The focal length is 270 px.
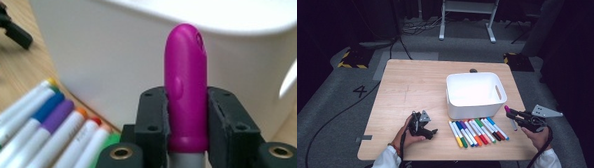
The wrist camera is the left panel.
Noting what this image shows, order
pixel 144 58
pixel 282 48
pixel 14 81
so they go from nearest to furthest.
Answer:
pixel 282 48 → pixel 144 58 → pixel 14 81

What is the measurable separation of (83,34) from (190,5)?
17.8 centimetres

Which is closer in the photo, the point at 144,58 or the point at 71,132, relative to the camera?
the point at 144,58

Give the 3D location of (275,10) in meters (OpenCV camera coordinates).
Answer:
(0.129, -0.074, 0.266)

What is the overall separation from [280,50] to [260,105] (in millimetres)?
37

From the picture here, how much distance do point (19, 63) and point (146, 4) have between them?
7.84 inches

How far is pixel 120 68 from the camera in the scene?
19.7cm

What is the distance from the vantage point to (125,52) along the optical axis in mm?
179

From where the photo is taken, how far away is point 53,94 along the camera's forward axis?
0.309m

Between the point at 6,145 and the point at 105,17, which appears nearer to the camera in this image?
the point at 105,17

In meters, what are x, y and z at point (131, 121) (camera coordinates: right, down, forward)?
(-0.015, 0.033, 0.235)

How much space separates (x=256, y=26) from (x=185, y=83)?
9.24 inches

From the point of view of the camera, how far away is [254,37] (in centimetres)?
11.6

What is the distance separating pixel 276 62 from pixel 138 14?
7.6 cm

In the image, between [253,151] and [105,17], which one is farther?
[105,17]

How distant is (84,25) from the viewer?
0.198 m

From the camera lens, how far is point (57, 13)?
22.0 centimetres

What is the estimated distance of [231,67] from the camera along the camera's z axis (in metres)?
0.129

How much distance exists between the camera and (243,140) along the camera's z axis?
0.064 metres

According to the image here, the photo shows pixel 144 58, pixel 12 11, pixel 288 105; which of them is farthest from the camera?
pixel 12 11

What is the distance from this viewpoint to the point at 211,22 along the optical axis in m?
0.329

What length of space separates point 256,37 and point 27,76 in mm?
326

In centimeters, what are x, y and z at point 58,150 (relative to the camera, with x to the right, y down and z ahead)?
(-8.3, 6.1, 25.2)
